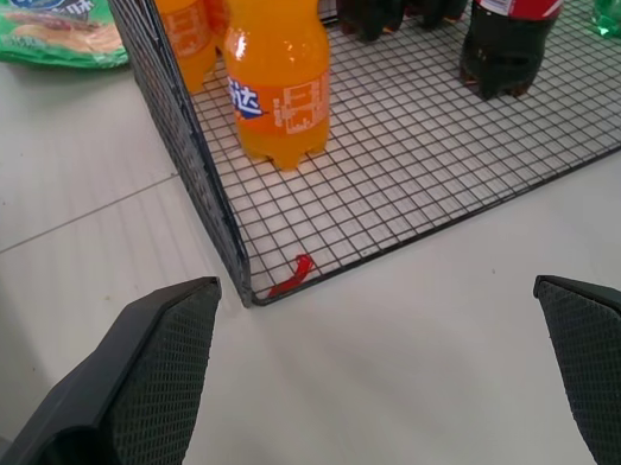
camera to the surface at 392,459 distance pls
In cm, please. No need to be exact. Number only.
18
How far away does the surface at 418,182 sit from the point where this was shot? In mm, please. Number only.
294
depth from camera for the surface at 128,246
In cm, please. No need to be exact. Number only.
27
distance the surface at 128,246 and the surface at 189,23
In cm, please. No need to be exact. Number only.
17
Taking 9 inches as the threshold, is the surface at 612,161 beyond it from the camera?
Yes.
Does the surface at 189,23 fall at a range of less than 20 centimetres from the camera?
No.
